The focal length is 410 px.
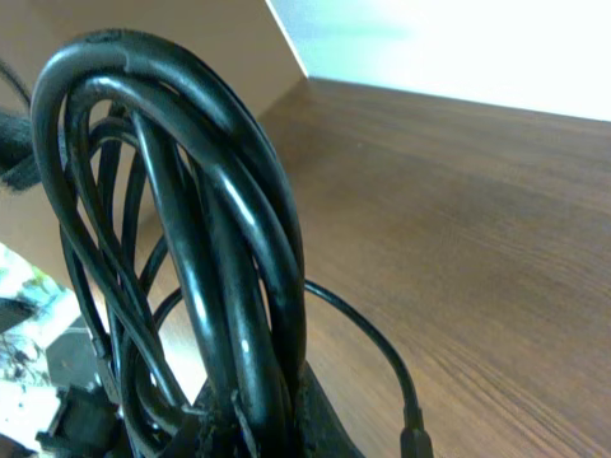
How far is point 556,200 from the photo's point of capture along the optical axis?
0.551 m

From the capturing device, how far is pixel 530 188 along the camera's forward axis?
57.7cm

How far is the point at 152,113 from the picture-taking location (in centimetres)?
7.5

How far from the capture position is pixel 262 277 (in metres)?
0.081

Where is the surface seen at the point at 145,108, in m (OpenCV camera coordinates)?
(-0.030, -0.023, 0.075)

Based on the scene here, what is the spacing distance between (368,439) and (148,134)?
465 millimetres

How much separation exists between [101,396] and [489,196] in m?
0.571

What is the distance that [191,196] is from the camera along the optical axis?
82 mm

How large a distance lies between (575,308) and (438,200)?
0.234 meters

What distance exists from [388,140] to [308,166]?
164 millimetres

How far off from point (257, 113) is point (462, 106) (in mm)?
518

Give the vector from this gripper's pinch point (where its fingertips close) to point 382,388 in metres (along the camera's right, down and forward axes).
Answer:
(0.096, 0.151, 0.394)

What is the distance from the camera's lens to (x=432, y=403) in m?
0.455

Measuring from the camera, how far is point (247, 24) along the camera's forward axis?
95.6cm

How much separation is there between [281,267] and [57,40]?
89.3 cm

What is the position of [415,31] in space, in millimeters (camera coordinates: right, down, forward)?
(188, -342, 726)

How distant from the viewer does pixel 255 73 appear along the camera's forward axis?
101.7 centimetres

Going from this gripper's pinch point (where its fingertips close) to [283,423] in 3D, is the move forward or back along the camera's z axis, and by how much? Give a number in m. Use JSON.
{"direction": "back", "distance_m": 0.020}

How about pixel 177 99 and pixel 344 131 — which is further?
pixel 344 131

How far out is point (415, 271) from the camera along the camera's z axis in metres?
0.571

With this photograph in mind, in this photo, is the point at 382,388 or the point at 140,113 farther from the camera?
the point at 382,388

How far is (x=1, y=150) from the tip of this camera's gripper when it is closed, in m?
0.206

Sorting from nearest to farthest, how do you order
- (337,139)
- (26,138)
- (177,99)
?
(177,99) → (26,138) → (337,139)

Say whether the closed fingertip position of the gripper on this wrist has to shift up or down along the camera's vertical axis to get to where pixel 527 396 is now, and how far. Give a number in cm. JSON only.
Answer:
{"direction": "down", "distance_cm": 13.0}

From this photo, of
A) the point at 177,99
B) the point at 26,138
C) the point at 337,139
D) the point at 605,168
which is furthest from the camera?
the point at 337,139

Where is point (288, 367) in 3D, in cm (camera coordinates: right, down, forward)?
(-0.4, 2.8, 8.3)

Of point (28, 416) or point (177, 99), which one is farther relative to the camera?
point (28, 416)
